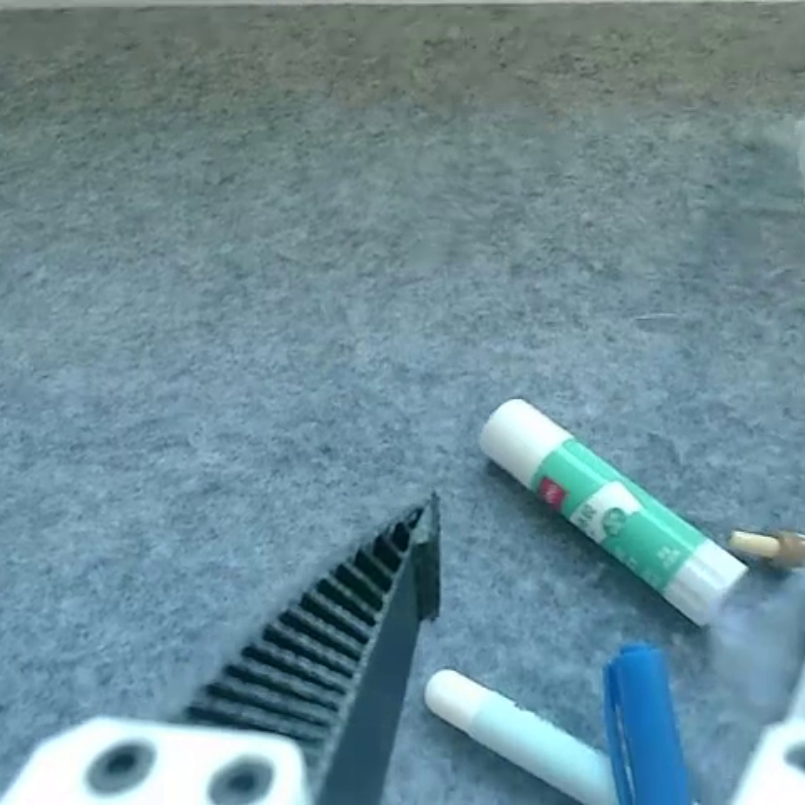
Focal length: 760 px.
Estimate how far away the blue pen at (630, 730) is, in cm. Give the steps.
Physical size ≈ 1.6 cm
Edges: (605, 735), (676, 721)
Size in pixels = sqrt((676 - 605)^2 + (735 - 721)^2) = 72 px
Depth = focal length * physical size / size in pixels = 760 * 1.6 / 72 = 16.9 cm
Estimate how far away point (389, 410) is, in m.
0.252
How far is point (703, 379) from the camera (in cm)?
25.3
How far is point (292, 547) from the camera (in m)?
0.223
